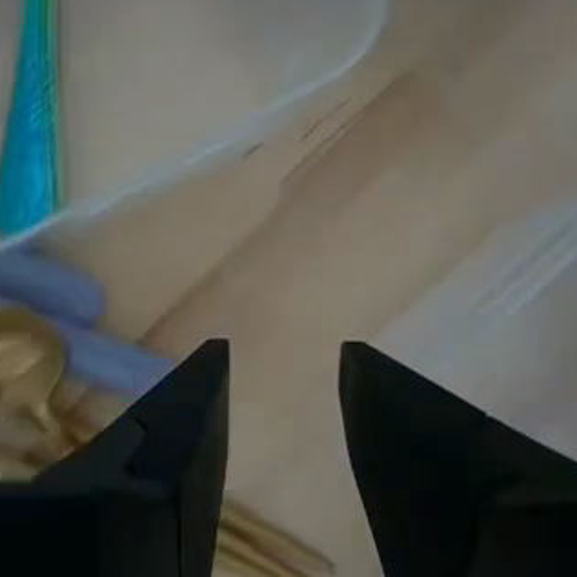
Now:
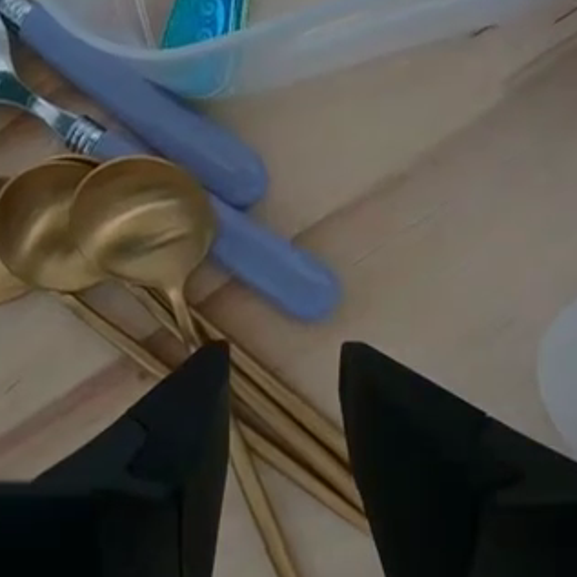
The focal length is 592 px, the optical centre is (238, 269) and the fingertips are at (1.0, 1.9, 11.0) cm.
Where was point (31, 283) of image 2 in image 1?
out of view
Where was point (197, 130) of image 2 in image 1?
[37, 270]
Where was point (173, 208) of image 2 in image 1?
[26, 340]
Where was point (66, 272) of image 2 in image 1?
out of view
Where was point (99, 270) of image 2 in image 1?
out of view
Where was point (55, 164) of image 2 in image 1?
out of view
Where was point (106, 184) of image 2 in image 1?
out of view
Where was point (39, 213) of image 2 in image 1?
out of view
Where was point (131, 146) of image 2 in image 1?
out of view
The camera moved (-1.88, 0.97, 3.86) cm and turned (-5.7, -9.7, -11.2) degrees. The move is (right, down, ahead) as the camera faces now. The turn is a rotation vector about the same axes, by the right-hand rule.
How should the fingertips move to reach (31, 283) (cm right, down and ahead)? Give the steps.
In image 1: out of view, so can't triangulate
Depth by eye ≈ 16.7 cm
Right of the camera = (x − centre x) × depth ÷ focal length = (31 − 238) × 16.7 ÷ 592 = -5.8 cm
Down from the camera = (y − centre y) × depth ÷ focal length = (283 − 269) × 16.7 ÷ 592 = 0.4 cm
From the fingertips = (right, down, depth) − fingertips = (-5.8, 0.4, 16.7) − (1.0, 1.9, 11.0) = (-6.8, -1.5, 5.7) cm
Between the fingers? no
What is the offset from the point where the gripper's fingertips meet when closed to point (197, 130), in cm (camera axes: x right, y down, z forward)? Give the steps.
In image 1: (37, 270)
Lens distortion: small
With the camera's turn undone = (37, 270) rotated by (5.7, 9.7, 11.2) degrees = (151, 184)
Shift in y = 184 − 130 = 54 px
Pixels from centre = 184 − 269 = -85 px
Depth = (focal length × move down − pixels from centre × move ahead) ÷ shift = (592 × 0.97 − (-85) × 3.86) ÷ 54 = (574.24 − (-328.1)) ÷ 54 = 902.34 ÷ 54 = 16.7 cm
Right of the camera = (x − centre x) × depth ÷ focal length = (197 − 238) × 16.7 ÷ 592 = -1.2 cm
Down from the camera = (y − centre y) × depth ÷ focal length = (130 − 269) × 16.7 ÷ 592 = -3.9 cm
From the fingertips = (right, down, depth) − fingertips = (-1.2, -3.9, 16.7) − (1.0, 1.9, 11.0) = (-2.2, -5.8, 5.7) cm
Between the fingers? no
